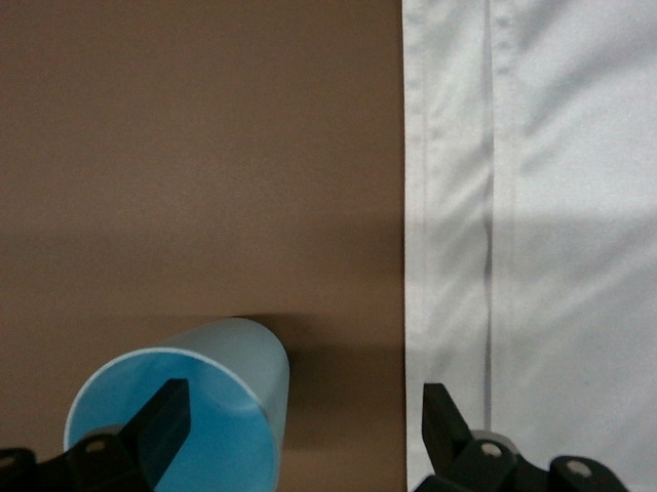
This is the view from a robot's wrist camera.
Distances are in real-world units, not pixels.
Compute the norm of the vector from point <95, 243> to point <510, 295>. I get 8.7 inches.
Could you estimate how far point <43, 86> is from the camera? Around 8.3 inches.
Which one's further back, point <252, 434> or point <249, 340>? Point <252, 434> lies farther out.
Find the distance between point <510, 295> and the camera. I'd say 8.0 inches.
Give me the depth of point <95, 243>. Depth: 8.5 inches.
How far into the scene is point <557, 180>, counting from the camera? Approximately 7.8 inches.
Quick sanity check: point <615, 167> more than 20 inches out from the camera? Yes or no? No
